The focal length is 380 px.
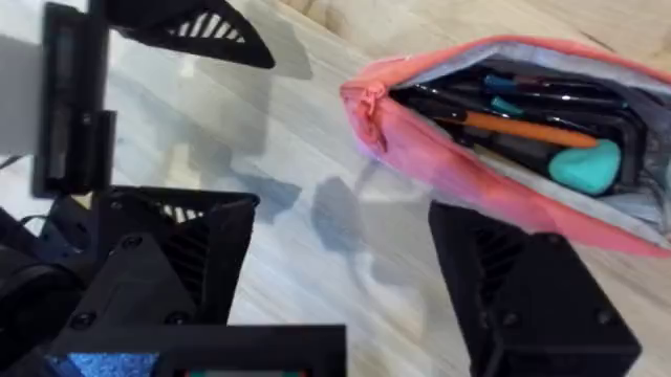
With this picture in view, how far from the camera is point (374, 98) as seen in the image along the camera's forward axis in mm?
227

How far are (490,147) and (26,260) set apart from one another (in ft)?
1.20

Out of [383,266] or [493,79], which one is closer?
[493,79]

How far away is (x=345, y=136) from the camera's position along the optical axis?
0.33 m

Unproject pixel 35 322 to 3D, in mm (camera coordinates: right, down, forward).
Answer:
(-226, 103, 284)

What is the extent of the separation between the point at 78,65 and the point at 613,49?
343 millimetres

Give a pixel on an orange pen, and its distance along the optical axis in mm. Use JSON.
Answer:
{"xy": [524, 132], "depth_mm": 260}

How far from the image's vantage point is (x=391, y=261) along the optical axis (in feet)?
1.10

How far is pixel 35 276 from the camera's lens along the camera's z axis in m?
0.28

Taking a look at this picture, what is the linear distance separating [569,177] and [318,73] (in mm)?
211

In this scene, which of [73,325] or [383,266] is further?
[383,266]

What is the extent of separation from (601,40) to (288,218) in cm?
28.4

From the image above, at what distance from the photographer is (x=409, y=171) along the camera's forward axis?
277 mm

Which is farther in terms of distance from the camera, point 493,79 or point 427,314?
point 427,314

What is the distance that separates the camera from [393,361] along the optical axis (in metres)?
0.34

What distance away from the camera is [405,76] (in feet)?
0.73

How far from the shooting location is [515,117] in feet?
0.87

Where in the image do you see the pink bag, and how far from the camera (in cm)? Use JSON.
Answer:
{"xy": [493, 199], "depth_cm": 24.3}

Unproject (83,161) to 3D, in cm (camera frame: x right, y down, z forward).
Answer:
(-14.6, -1.2, 21.7)
